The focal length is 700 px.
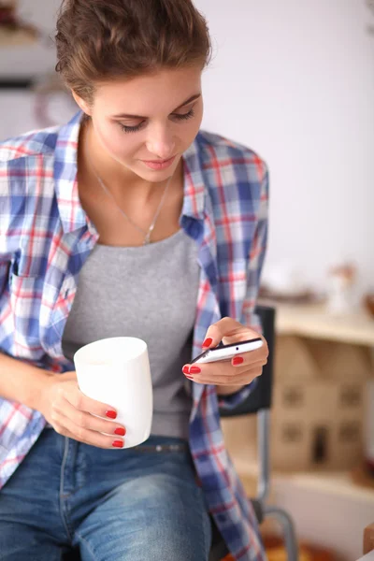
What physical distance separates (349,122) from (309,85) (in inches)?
7.3

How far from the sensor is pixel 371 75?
2.24 m

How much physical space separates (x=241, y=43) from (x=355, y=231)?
75 cm

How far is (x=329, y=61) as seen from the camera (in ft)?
7.50

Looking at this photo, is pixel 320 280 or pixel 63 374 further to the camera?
pixel 320 280

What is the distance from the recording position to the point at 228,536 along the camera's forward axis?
121 cm

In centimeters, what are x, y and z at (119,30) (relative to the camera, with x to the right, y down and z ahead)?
(-9, -33, 92)

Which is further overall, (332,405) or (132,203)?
(332,405)

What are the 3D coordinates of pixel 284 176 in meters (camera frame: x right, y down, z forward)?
(0.34, -0.36, 2.44)

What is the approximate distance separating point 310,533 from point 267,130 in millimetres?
1391

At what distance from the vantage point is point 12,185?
1108 mm

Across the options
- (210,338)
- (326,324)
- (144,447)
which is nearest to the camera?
(210,338)

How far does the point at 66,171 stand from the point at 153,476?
0.51 metres

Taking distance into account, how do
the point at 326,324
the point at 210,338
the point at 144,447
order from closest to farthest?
the point at 210,338
the point at 144,447
the point at 326,324

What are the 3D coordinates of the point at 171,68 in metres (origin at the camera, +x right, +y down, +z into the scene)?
(-0.02, -0.29, 0.95)

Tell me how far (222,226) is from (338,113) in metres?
1.24

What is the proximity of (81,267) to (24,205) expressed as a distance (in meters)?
0.13

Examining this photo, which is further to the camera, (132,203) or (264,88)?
(264,88)

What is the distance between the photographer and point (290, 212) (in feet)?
8.11

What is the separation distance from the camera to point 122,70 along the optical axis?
3.07ft

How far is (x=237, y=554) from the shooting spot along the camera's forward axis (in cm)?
122

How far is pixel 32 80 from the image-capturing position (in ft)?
9.04

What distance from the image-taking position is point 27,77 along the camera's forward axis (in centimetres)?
275
